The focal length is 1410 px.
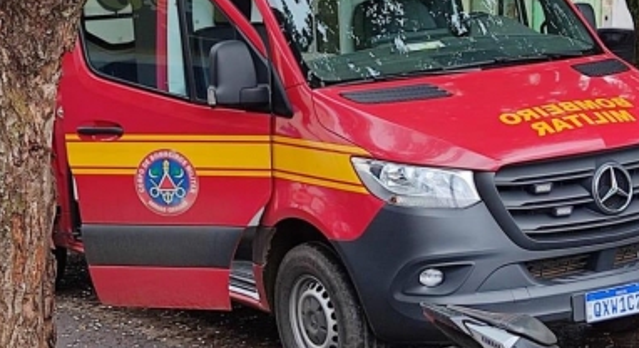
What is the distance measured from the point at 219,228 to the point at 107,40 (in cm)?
149

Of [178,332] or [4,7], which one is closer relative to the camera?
[4,7]

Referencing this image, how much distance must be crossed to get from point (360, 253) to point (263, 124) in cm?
94

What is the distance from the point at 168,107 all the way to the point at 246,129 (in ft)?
1.98

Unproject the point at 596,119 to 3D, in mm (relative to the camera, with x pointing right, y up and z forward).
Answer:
(1260, 247, 6468)

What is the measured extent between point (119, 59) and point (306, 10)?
4.19 ft

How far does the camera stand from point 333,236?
21.2ft

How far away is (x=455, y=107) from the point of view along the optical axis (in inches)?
256

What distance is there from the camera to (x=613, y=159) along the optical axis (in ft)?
20.8

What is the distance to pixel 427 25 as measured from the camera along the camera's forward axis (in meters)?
7.38

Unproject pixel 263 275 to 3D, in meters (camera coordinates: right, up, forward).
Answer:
(-0.28, -0.51, 7.10)

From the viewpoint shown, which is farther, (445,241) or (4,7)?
(445,241)

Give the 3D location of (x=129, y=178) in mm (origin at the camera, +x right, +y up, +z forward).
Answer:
(-1015, -22, 7498)

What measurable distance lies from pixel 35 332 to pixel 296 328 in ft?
6.69

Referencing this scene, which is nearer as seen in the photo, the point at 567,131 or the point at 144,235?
the point at 567,131

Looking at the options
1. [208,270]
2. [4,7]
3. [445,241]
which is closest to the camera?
[4,7]

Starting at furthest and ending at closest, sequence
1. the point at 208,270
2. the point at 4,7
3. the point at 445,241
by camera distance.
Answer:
the point at 208,270
the point at 445,241
the point at 4,7

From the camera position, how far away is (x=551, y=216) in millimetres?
6239

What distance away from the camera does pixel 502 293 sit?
6.10m

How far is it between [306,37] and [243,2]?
1.43 ft

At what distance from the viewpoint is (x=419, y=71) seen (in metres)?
7.01

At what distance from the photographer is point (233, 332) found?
8.22 metres

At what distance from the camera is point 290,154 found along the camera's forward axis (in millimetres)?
6748
